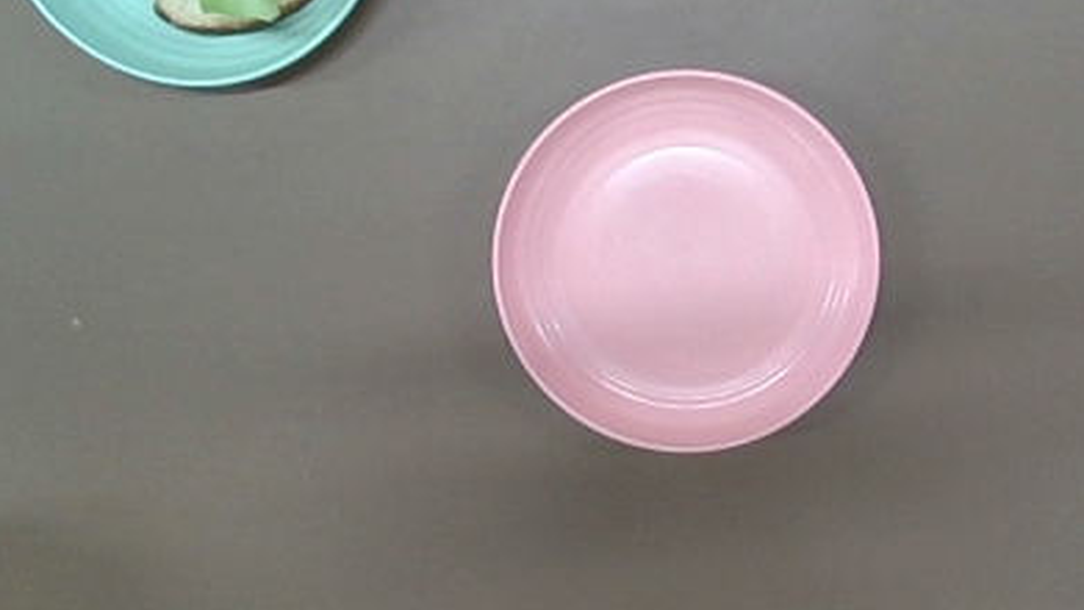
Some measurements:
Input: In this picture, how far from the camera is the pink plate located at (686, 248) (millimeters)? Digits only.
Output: 571
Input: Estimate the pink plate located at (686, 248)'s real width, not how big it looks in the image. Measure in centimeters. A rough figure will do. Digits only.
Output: 20
